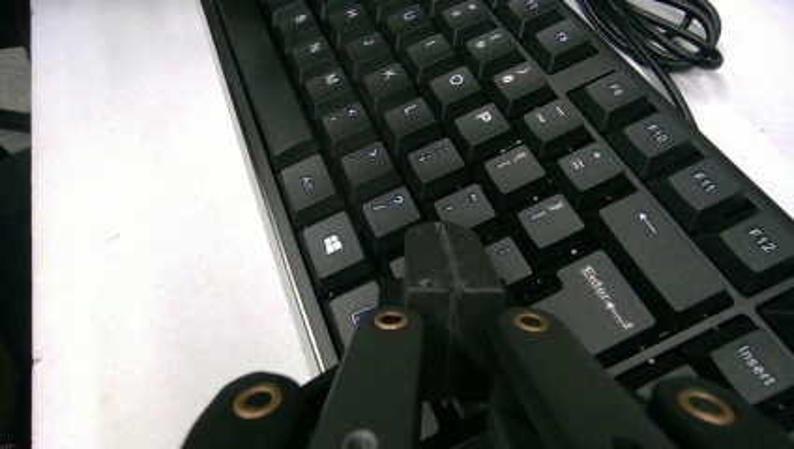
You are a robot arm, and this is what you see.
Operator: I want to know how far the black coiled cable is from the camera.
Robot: 147mm
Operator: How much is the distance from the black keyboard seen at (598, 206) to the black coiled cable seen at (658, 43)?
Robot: 81mm
